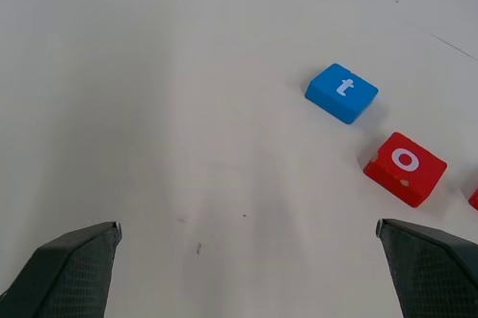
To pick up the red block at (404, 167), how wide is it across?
1.2 in, roughly.
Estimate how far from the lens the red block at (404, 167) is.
It's about 7.2 in away.
